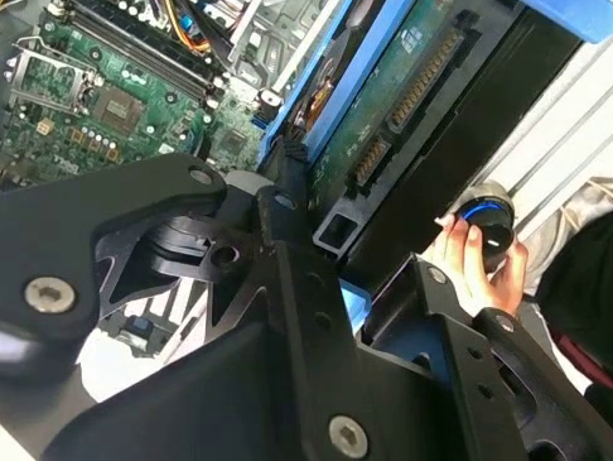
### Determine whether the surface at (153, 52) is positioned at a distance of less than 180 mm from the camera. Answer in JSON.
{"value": false}

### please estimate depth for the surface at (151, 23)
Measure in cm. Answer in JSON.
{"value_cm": 41.1}

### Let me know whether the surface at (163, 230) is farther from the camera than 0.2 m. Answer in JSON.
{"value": false}

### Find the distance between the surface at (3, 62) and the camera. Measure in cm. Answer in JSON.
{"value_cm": 41.7}

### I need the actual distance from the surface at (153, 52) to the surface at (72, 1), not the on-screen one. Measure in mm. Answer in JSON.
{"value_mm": 74}

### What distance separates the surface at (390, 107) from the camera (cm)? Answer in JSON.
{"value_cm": 11.5}

